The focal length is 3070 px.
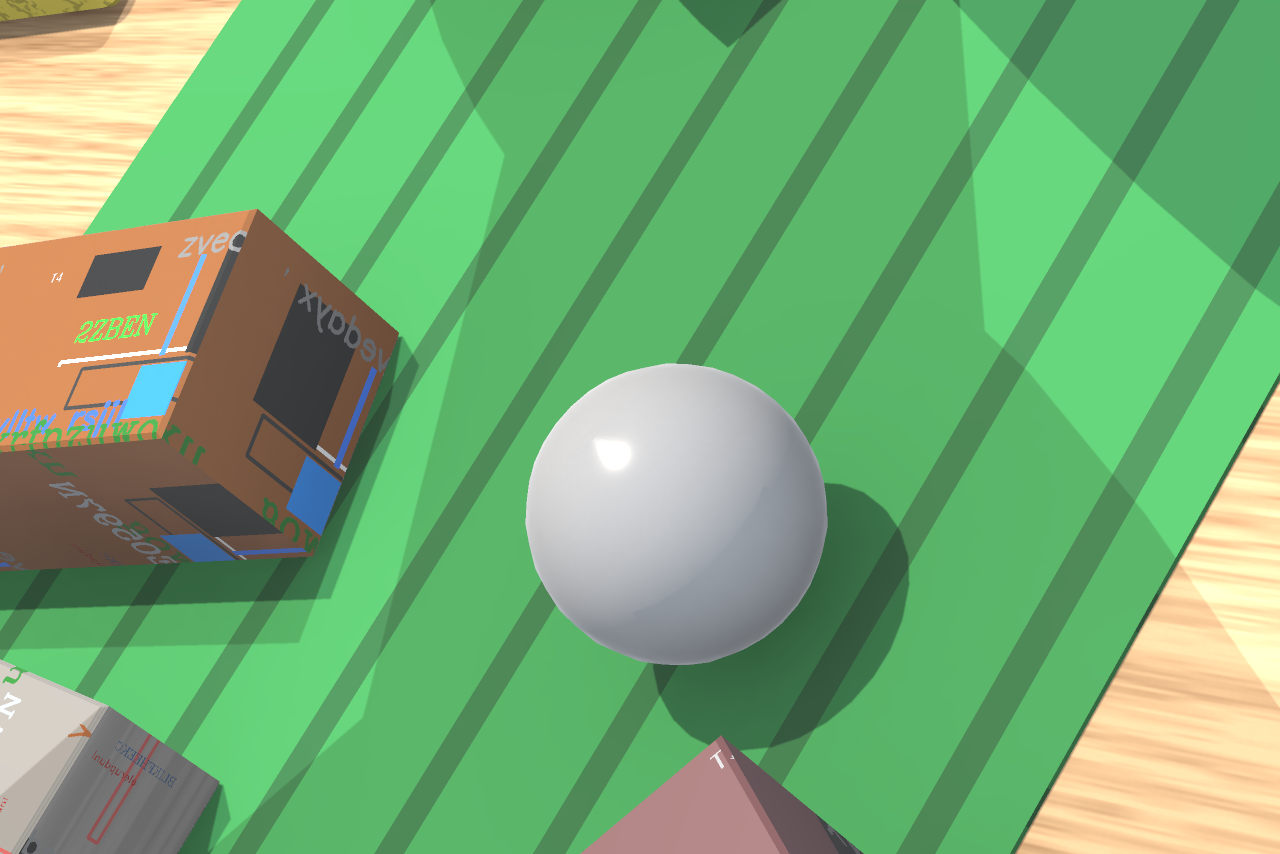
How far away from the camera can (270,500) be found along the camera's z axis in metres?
0.507

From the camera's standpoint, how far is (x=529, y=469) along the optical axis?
0.495 metres

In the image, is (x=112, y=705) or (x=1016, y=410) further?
(x=112, y=705)

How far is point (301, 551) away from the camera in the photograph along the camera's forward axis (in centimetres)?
51.3

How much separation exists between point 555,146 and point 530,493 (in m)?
0.121

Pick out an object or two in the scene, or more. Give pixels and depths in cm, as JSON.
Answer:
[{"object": "ball", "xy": [676, 514], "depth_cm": 41.5}]

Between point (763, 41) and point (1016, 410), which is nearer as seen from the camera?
point (1016, 410)

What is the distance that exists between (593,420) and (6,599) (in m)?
0.178

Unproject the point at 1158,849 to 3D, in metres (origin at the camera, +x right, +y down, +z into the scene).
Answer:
(0.065, 0.053, 0.386)

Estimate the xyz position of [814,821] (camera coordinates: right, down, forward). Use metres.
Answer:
(0.022, 0.051, 0.394)

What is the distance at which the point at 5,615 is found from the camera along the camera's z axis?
558 millimetres

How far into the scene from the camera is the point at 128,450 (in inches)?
19.59

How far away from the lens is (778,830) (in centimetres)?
37.2

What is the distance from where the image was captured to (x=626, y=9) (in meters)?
0.547

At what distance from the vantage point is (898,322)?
463 millimetres

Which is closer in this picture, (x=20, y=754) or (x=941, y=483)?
(x=941, y=483)

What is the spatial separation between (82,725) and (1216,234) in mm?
190

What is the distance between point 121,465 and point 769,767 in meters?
0.134
